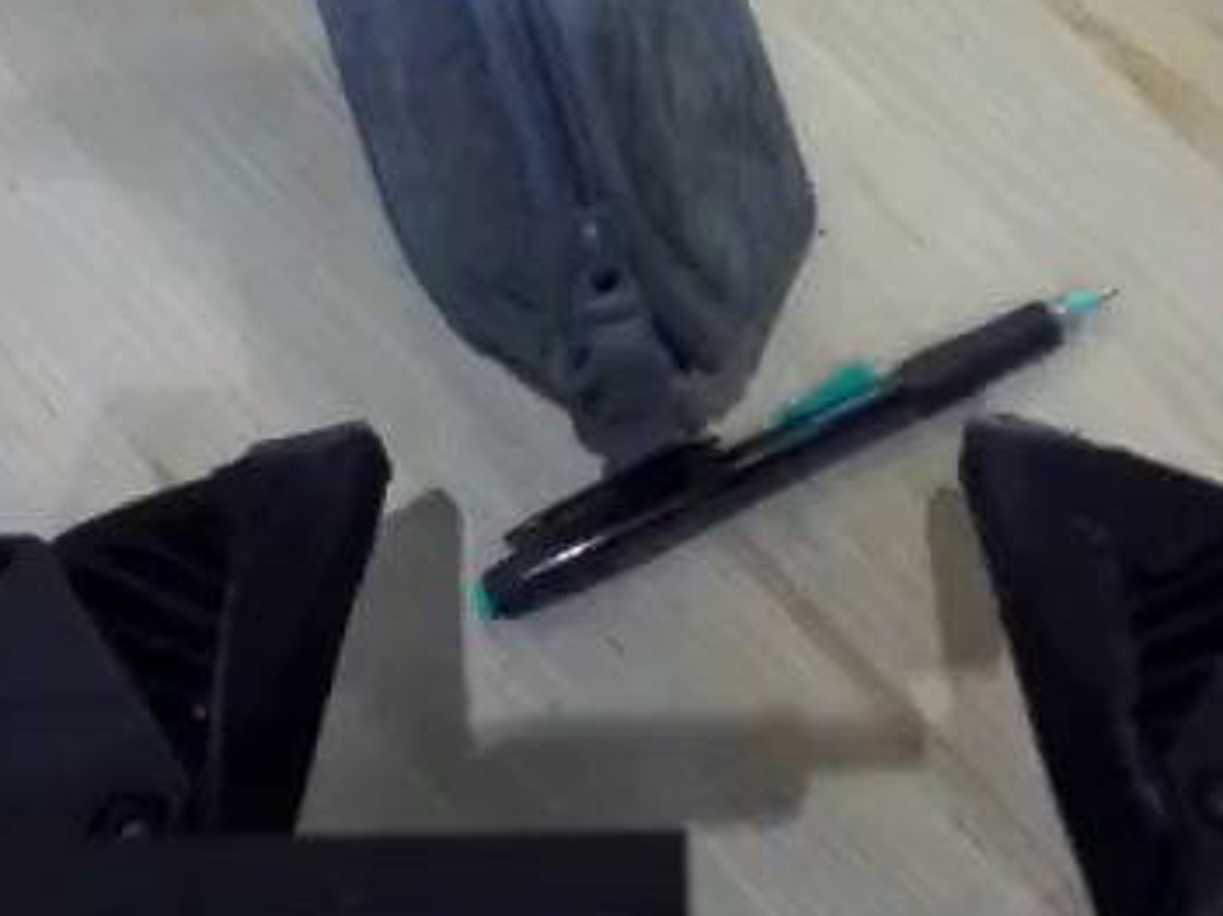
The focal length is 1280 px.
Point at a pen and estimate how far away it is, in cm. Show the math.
Pixel: (775, 454)
Opposite edges: (483, 591), (1080, 289)
Apparent size = √((1080 - 483)² + (591 - 289)²) = 669 px
True size ≈ 13.8 cm
Distance from the camera = focal length × true size / apparent size = 1280 × 13.8 / 669 = 26.4 cm
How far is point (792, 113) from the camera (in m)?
0.279
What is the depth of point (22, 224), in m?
0.267
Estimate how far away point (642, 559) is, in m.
0.253
